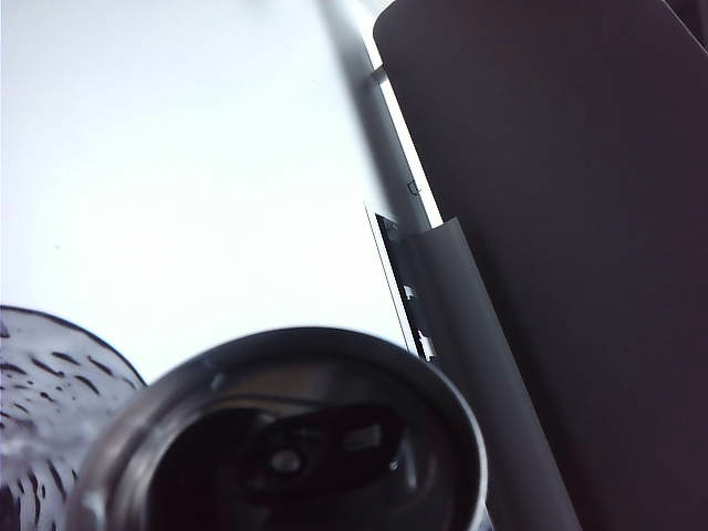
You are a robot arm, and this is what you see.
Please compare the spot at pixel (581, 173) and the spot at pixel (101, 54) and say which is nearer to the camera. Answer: the spot at pixel (101, 54)
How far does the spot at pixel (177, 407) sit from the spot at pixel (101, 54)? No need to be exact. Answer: 0.32 meters
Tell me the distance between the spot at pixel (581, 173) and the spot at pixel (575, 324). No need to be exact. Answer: 0.16 meters
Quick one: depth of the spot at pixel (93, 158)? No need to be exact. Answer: 0.28 meters
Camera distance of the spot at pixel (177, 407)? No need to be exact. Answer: 0.08 meters
